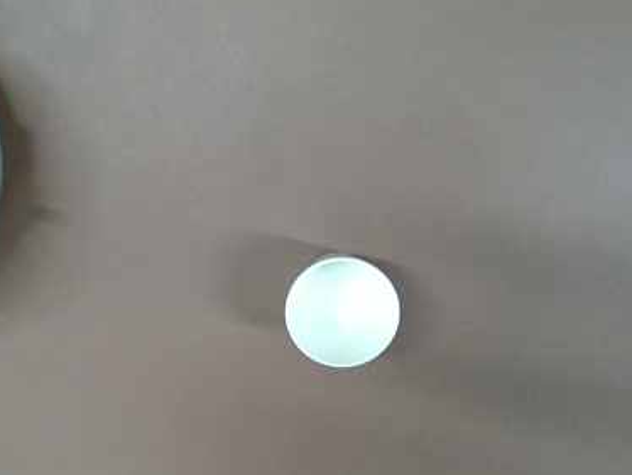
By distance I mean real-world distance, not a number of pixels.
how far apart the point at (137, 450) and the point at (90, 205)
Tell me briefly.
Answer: It comes to 0.218 metres.
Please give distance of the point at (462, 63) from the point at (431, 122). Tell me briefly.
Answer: ~0.047 metres
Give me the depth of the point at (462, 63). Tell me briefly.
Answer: About 0.508 metres.
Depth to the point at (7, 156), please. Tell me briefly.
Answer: Depth: 0.512 metres.
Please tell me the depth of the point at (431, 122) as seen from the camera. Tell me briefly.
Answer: It's roughly 0.514 metres from the lens.
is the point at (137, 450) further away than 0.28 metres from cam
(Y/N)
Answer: Y.
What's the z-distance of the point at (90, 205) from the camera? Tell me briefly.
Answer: About 0.519 metres.
